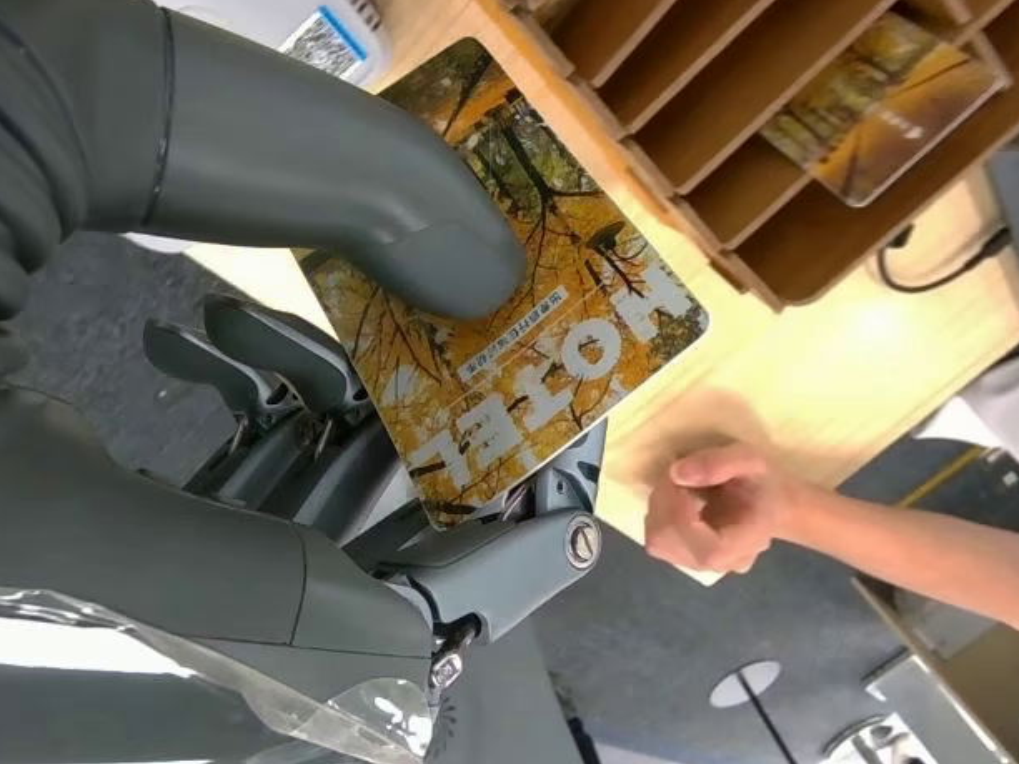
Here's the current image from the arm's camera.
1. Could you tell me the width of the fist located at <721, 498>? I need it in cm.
7.6cm
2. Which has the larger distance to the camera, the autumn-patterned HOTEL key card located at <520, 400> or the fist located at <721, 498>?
the fist
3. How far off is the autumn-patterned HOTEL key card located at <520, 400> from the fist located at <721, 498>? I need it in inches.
14.3in
